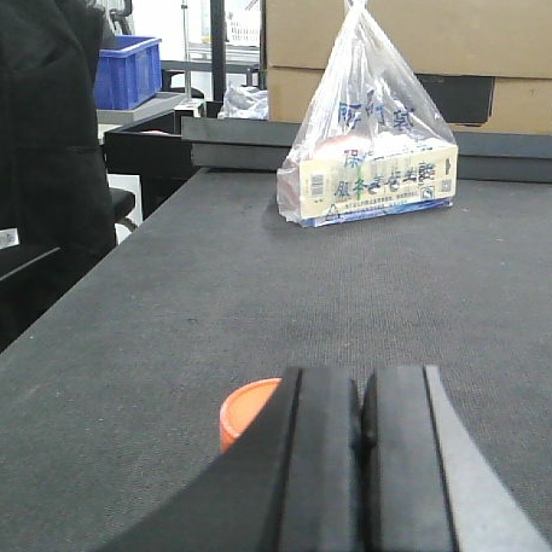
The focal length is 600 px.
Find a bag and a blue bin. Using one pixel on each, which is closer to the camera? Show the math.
Bag: at (372, 155), depth ≈ 70.8 cm
Blue bin: at (125, 70), depth ≈ 136.9 cm
Depths: 70.8 < 136.9
Closer: bag
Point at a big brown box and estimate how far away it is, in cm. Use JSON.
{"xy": [462, 45], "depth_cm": 88.2}
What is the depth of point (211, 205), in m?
0.769
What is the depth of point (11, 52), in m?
0.888
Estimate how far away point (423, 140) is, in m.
0.755
